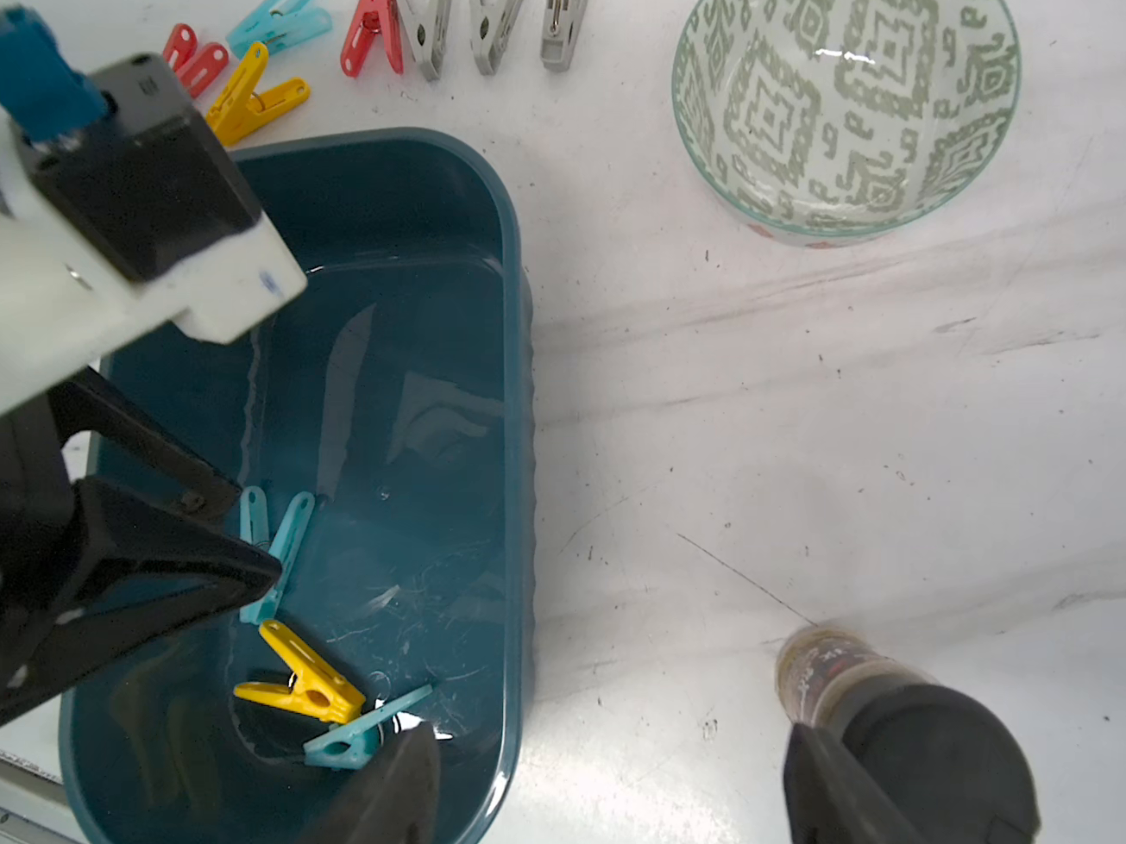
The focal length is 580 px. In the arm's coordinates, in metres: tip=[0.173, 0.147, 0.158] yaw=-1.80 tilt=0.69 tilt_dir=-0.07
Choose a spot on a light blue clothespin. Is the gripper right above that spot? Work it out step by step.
Light blue clothespin: pixel (342, 747)
Spot straight below the gripper: (664, 647)
Gap right in the image ≈ -0.134 m
Gap up in the image ≈ -0.041 m
Image right, in the arm's axes = (cos(yaw), sin(yaw)) = (cos(-1.80), sin(-1.80)) = (-0.227, -0.974)
Image up, in the arm's axes = (-sin(yaw), cos(yaw)) = (0.974, -0.227)
Move = gap right · image right + gap up · image up = -0.134 · (-0.227, -0.974) + (-0.041) · (0.974, -0.227) = (-0.010, 0.140) m
New position = tip + move = (0.173, 0.147) + (-0.010, 0.140) = (0.163, 0.287) m
Length of the move = √((-0.010)² + 0.140²) = 0.140 m
Lined up (within 0.02 m)? 0.140 ≥ 0.02, so no
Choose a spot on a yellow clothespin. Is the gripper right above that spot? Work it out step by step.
Yellow clothespin: pixel (318, 694)
Spot straight below the gripper: (664, 647)
Gap right in the image ≈ -0.147 m
Gap up in the image ≈ -0.021 m
Image right, in the arm's axes = (cos(yaw), sin(yaw)) = (cos(-1.80), sin(-1.80)) = (-0.227, -0.974)
Image up, in the arm's axes = (-sin(yaw), cos(yaw)) = (0.974, -0.227)
Move = gap right · image right + gap up · image up = -0.147 · (-0.227, -0.974) + (-0.021) · (0.974, -0.227) = (0.013, 0.148) m
New position = tip + move = (0.173, 0.147) + (0.013, 0.148) = (0.186, 0.295) m
Length of the move = √(0.013² + 0.148²) = 0.149 m
Lined up (within 0.02 m)? 0.149 ≥ 0.02, so no
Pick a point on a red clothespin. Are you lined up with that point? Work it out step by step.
Red clothespin: pixel (376, 11)
Spot straight below the gripper: (664, 647)
Gap right in the image ≈ -0.144 m
Gap up in the image ≈ 0.291 m
Image right, in the arm's axes = (cos(yaw), sin(yaw)) = (cos(-1.80), sin(-1.80)) = (-0.227, -0.974)
Image up, in the arm's axes = (-sin(yaw), cos(yaw)) = (0.974, -0.227)
Move = gap right · image right + gap up · image up = -0.144 · (-0.227, -0.974) + 0.291 · (0.974, -0.227) = (0.316, 0.074) m
New position = tip + move = (0.173, 0.147) + (0.316, 0.074) = (0.489, 0.221) m
Length of the move = √(0.316² + 0.074²) = 0.325 m
Lined up (within 0.02 m)? 0.325 ≥ 0.02, so no
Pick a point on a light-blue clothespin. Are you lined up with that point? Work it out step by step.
Light-blue clothespin: pixel (279, 26)
Spot straight below the gripper: (664, 647)
Gap right in the image ≈ -0.205 m
Gap up in the image ≈ 0.297 m
Image right, in the arm's axes = (cos(yaw), sin(yaw)) = (cos(-1.80), sin(-1.80)) = (-0.227, -0.974)
Image up, in the arm's axes = (-sin(yaw), cos(yaw)) = (0.974, -0.227)
Move = gap right · image right + gap up · image up = -0.205 · (-0.227, -0.974) + 0.297 · (0.974, -0.227) = (0.336, 0.132) m
New position = tip + move = (0.173, 0.147) + (0.336, 0.132) = (0.509, 0.279) m
Length of the move = √(0.336² + 0.132²) = 0.361 m
Lined up (within 0.02 m)? 0.361 ≥ 0.02, so no
